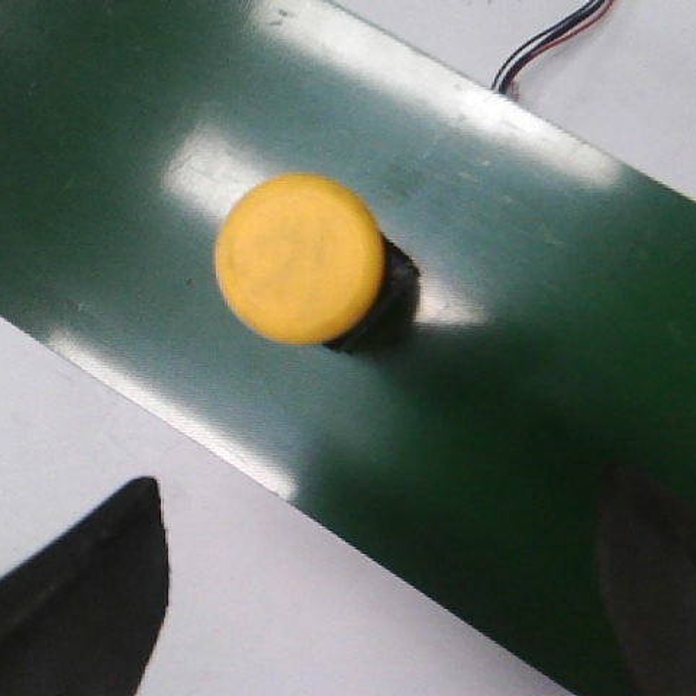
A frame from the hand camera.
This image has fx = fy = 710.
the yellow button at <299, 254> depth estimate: 5 inches.
